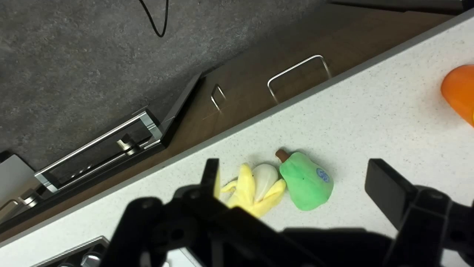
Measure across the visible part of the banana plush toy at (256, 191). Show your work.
Physical size ≈ 7.4 cm
Edges: (238, 176), (275, 206)
Apparent size = √((275 - 238)² + (206 - 176)²) = 48 px
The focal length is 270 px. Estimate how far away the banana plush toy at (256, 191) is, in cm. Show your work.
Depth = focal length × physical size / apparent size = 270 × 7.4 / 48 = 41.6 cm
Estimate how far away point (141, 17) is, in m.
1.196
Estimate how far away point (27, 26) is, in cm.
124.1
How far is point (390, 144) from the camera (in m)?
0.403
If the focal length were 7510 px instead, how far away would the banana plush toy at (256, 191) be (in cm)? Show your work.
Depth = focal length × physical size / apparent size = 7510 × 7.4 / 48 = 1157.8 cm
